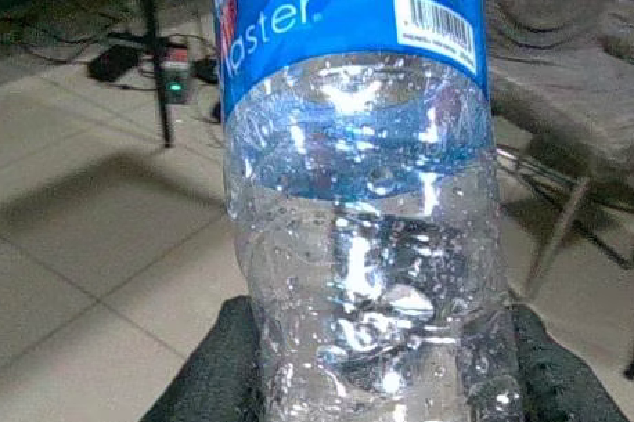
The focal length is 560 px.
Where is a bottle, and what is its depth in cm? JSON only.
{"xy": [366, 262], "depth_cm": 8.2}
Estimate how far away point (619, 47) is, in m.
1.327
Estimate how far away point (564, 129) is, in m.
0.981
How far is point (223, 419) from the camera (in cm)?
6.9
